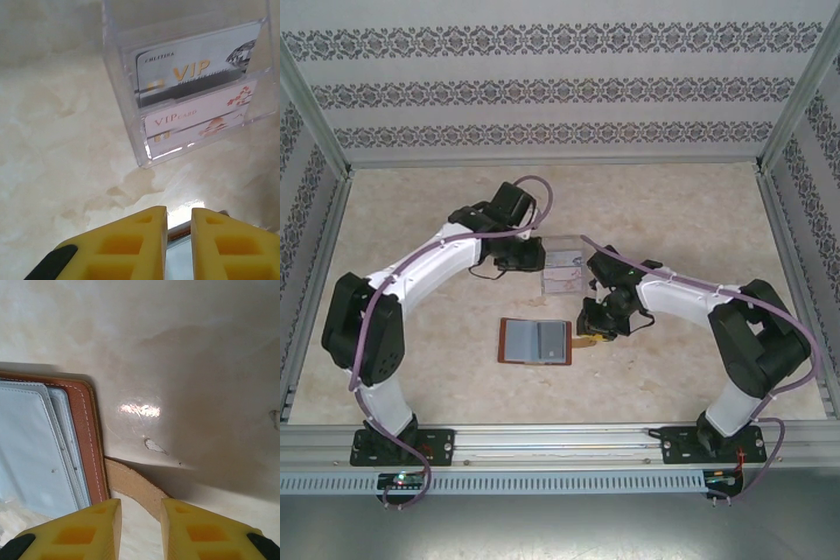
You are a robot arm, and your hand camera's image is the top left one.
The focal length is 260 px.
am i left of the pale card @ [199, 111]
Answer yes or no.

Yes.

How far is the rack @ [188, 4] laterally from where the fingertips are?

About 7 mm right, I think.

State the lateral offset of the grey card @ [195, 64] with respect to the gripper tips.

10 mm right, more or less.

